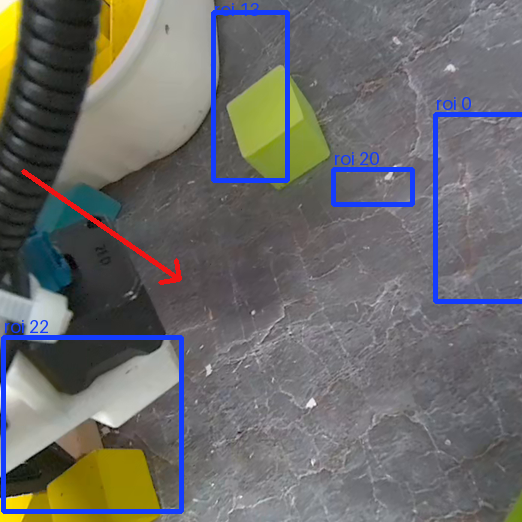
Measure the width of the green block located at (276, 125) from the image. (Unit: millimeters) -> 34 mm
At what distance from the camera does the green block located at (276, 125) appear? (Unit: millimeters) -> 208 mm
